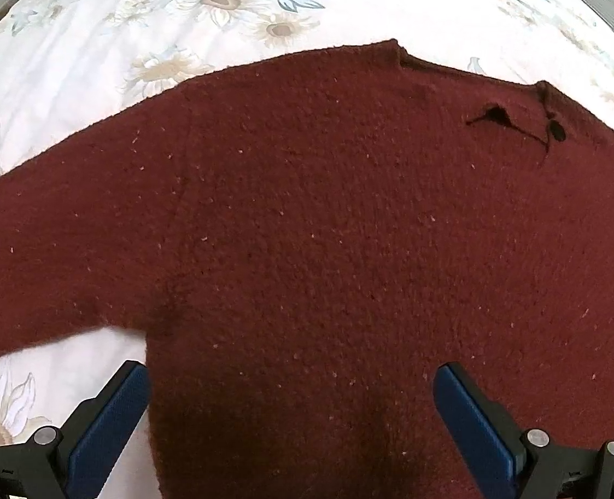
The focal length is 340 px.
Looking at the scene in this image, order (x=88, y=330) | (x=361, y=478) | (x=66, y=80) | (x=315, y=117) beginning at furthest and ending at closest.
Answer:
1. (x=66, y=80)
2. (x=315, y=117)
3. (x=88, y=330)
4. (x=361, y=478)

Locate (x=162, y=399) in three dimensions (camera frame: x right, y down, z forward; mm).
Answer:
(-69, 72, 141)

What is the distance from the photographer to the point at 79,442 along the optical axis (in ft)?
0.188

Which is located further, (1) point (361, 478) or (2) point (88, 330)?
(2) point (88, 330)

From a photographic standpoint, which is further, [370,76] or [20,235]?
[370,76]

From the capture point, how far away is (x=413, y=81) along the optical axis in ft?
0.744

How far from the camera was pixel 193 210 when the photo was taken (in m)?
0.177

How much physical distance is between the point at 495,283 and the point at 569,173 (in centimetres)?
13.6

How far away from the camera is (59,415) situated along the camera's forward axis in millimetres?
132

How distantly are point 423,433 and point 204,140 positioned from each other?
0.676 feet

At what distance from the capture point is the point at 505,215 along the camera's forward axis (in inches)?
7.34

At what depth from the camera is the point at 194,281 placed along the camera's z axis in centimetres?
16.2

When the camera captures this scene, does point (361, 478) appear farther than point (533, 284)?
No

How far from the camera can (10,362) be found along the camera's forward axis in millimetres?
139

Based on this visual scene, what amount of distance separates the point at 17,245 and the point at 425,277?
0.830 feet

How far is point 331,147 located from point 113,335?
0.543 ft

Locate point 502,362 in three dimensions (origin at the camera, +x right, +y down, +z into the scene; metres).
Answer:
(0.106, 0.059, 0.152)

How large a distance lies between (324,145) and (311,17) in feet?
0.630

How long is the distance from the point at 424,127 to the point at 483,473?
204 mm

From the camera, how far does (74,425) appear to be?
0.063 metres

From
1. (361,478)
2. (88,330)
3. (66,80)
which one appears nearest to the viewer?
(361,478)

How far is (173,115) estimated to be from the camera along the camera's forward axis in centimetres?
20.4

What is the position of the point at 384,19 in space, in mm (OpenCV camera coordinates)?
(83, -240, 286)
